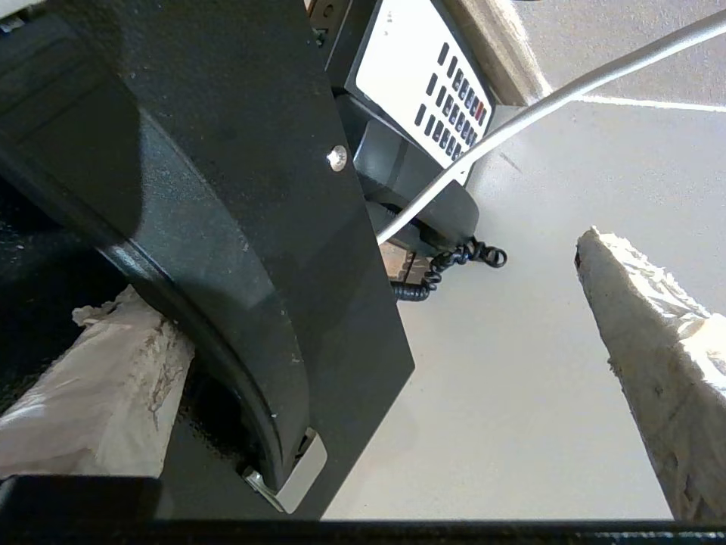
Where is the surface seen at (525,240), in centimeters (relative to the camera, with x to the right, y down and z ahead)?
(14.3, -2.8, 43.2)

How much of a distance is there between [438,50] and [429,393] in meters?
0.29

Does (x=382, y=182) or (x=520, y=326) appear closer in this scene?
(x=382, y=182)

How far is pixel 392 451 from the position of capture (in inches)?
18.12

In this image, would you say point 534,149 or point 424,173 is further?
point 534,149

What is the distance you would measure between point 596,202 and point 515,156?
0.289ft

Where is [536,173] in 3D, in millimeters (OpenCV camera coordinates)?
(156, -88, 440)

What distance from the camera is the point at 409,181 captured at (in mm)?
309

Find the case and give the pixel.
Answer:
[232,188]

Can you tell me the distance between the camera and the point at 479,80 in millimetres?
408

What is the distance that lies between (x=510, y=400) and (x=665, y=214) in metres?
0.19

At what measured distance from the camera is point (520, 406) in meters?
0.40

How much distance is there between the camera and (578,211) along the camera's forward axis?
411mm

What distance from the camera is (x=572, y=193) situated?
417 millimetres

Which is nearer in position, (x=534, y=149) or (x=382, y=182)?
(x=382, y=182)

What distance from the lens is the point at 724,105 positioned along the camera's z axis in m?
0.36

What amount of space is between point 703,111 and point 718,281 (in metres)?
0.13

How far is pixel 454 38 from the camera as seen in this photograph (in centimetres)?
35.0
